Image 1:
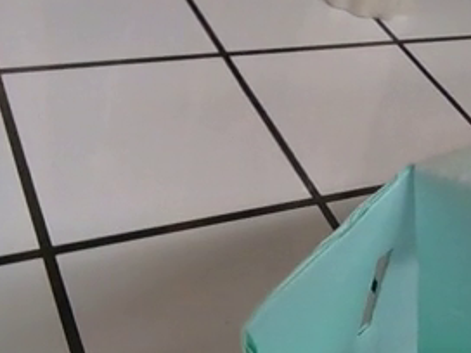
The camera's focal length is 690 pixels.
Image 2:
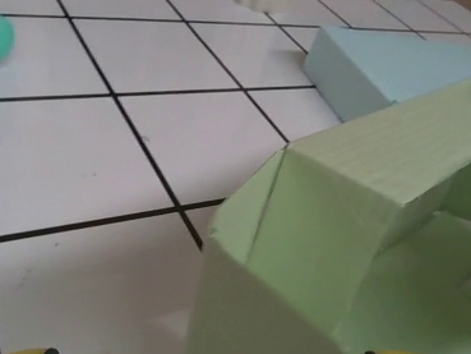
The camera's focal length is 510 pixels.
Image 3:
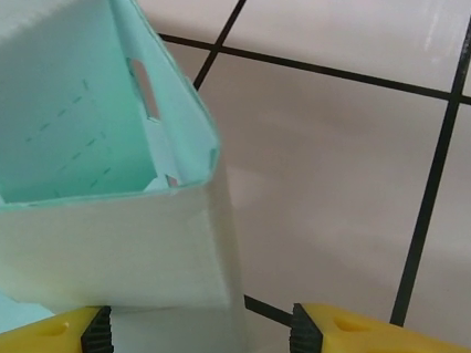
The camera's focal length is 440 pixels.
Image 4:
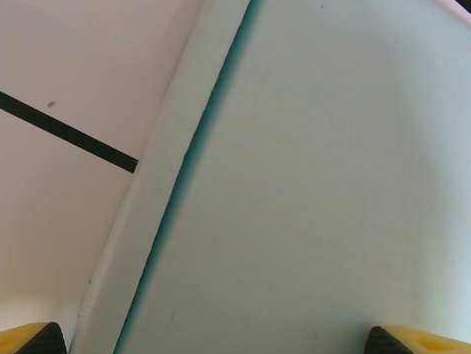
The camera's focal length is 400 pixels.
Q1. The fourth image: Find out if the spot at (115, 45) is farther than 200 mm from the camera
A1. no

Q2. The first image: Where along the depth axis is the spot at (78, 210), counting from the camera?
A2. about 241 mm

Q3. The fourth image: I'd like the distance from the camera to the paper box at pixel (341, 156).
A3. about 113 mm

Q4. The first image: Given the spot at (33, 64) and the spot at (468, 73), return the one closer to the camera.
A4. the spot at (33, 64)

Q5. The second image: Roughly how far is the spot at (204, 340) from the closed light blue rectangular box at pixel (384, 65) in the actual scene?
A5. about 301 mm

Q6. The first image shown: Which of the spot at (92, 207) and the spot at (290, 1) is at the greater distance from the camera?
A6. the spot at (290, 1)

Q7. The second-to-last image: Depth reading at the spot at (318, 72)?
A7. about 186 mm

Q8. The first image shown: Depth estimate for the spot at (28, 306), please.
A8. about 209 mm

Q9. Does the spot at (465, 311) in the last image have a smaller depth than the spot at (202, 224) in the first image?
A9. yes

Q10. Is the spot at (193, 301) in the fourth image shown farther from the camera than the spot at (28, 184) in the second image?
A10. no

